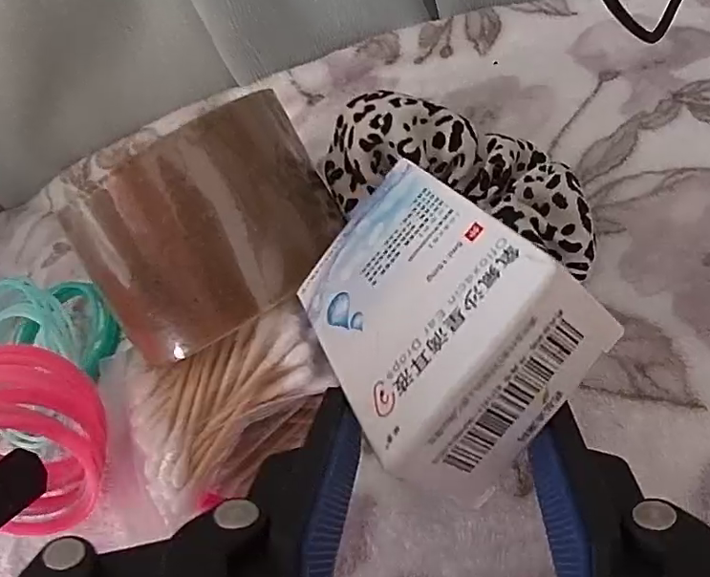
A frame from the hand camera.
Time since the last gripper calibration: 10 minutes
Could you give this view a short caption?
Gripper over small items on floral fabric
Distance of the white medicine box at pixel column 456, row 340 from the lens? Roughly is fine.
Approximately 10 cm
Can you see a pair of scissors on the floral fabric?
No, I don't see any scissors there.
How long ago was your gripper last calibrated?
10 minutes ago
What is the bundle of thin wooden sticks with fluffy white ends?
Cotton swabs
